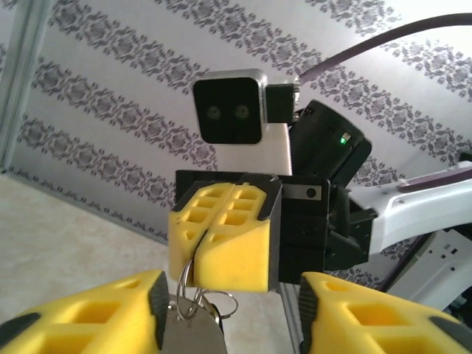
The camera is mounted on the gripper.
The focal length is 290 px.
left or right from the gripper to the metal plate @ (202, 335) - Left
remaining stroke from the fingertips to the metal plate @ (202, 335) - 0.8 centimeters
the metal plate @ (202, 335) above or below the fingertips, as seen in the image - Below
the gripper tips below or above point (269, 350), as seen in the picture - Above
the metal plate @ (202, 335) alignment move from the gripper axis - Left by 1.2 centimeters, then down by 3.6 centimeters
